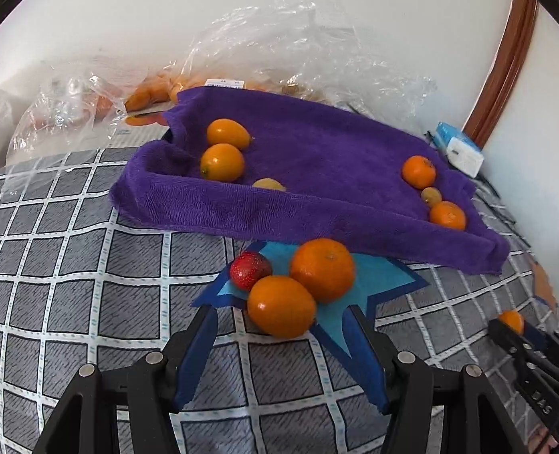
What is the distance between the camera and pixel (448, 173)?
The depth is 10.3 inches.
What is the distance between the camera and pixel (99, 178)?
The depth is 6.7 inches.
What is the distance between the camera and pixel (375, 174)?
The depth is 10.1 inches.
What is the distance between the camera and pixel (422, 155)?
The depth is 12.1 inches.
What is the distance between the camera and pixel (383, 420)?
The depth is 3.7 inches.
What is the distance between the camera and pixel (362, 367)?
The depth is 3.1 inches.
